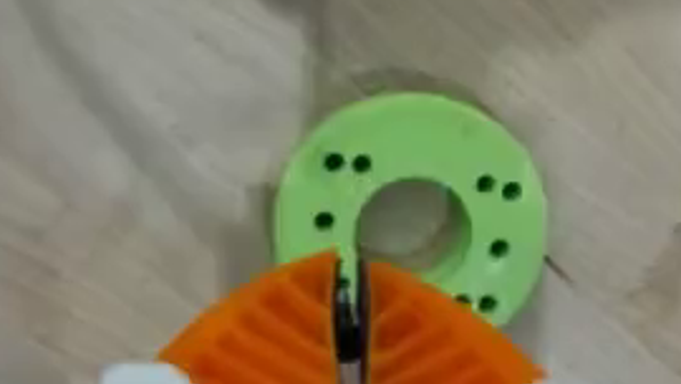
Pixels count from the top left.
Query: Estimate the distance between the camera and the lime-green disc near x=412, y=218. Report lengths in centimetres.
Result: Roughly 31.0 cm from the viewpoint.
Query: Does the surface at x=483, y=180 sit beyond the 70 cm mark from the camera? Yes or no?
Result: No
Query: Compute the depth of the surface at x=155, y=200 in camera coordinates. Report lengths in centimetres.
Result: Approximately 30.7 cm.
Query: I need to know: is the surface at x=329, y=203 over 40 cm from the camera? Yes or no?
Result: No
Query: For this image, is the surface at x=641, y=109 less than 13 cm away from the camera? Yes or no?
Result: No
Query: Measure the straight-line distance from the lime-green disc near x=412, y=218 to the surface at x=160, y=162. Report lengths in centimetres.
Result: Close to 8.6 cm.
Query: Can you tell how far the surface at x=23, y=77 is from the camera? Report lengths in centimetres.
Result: About 29.6 cm.
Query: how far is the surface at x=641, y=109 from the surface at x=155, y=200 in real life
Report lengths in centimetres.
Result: Around 16.6 cm.
